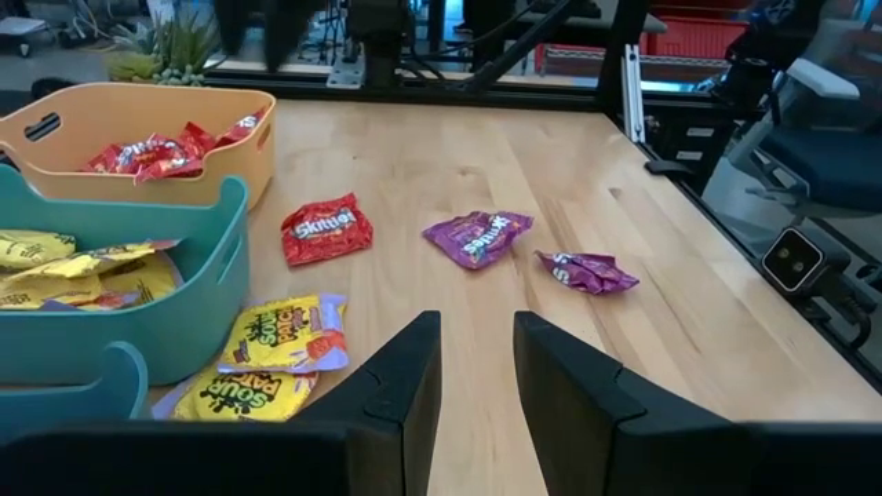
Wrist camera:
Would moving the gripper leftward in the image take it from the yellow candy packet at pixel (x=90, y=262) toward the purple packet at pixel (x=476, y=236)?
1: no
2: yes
1
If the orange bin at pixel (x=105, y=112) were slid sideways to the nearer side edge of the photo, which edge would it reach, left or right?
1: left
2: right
1
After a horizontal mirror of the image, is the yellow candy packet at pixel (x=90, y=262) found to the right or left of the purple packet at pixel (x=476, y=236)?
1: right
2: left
1
